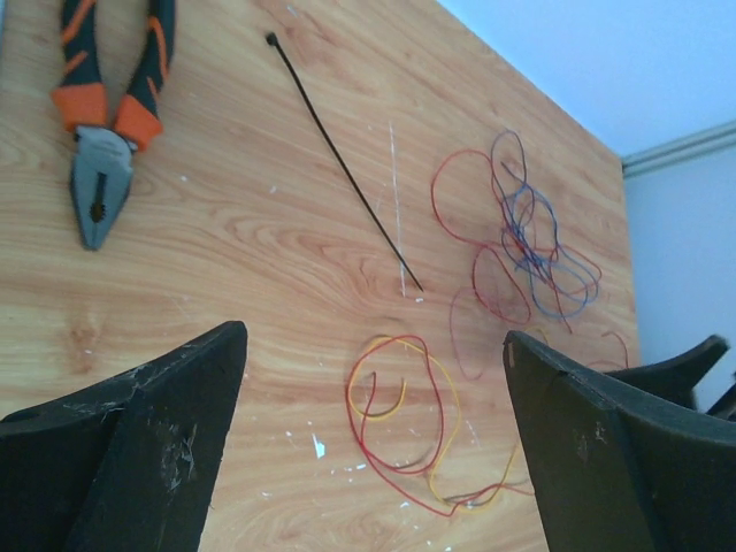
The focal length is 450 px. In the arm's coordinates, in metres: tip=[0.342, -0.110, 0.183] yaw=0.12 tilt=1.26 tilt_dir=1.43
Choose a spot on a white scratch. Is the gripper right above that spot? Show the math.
White scratch: pixel (395, 175)
Spot straight below the gripper: (203, 367)
Offset right in the picture ≈ 0.152 m
Offset up in the picture ≈ 0.189 m
Picture right, in the arm's axes = (cos(yaw), sin(yaw)) = (cos(0.12), sin(0.12)) = (0.993, 0.120)
Picture up, in the arm's axes = (-sin(yaw), cos(yaw)) = (-0.120, 0.993)
Move = offset right × picture right + offset up × picture up = 0.152 × (0.993, 0.120) + 0.189 × (-0.120, 0.993) = (0.128, 0.206) m
New position = tip + move = (0.342, -0.110) + (0.128, 0.206) = (0.470, 0.096) m
Length of the move = √(0.128² + 0.206²) = 0.243 m
Lined up (within 0.02 m)? 0.243 ≥ 0.02, so no
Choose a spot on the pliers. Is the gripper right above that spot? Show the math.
Pliers: pixel (100, 177)
Spot straight below the gripper: (203, 367)
Offset right in the picture ≈ -0.076 m
Offset up in the picture ≈ 0.096 m
Picture right, in the arm's axes = (cos(yaw), sin(yaw)) = (cos(0.12), sin(0.12)) = (0.993, 0.120)
Picture up, in the arm's axes = (-sin(yaw), cos(yaw)) = (-0.120, 0.993)
Move = offset right × picture right + offset up × picture up = -0.076 × (0.993, 0.120) + 0.096 × (-0.120, 0.993) = (-0.087, 0.086) m
New position = tip + move = (0.342, -0.110) + (-0.087, 0.086) = (0.255, -0.024) m
Length of the move = √((-0.087)² + 0.086²) = 0.122 m
Lined up (within 0.02 m)? 0.122 ≥ 0.02, so no
